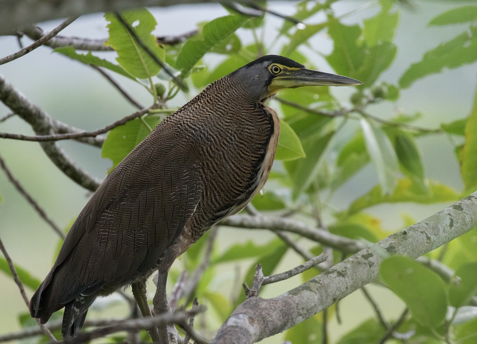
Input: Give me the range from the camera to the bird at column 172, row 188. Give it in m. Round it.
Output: roughly 0.81 m
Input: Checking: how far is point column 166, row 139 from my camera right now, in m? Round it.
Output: roughly 0.83 m
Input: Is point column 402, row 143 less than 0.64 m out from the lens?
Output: nope
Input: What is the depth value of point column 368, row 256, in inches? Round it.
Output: roughly 28 in
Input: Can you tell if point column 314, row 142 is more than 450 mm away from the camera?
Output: yep
